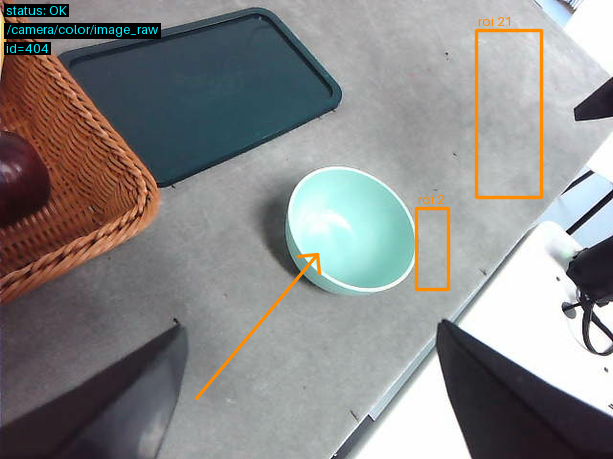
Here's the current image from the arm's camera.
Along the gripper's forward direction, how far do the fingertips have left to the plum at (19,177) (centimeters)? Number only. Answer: 17.1
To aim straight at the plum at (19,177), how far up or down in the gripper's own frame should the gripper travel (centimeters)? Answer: up 0.4
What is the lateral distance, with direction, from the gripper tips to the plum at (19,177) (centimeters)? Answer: left 19.1
